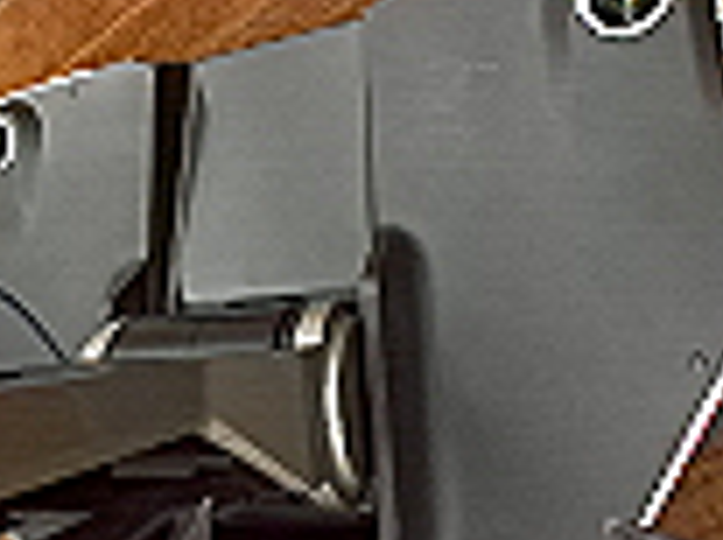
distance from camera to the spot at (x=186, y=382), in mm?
252 mm.

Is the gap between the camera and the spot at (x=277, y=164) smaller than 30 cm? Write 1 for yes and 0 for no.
0

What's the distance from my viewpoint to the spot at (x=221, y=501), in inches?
12.2 in.

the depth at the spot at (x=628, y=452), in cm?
37.2 cm.

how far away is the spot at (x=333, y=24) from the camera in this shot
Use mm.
754 mm.

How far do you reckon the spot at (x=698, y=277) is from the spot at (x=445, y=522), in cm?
20.5 cm.

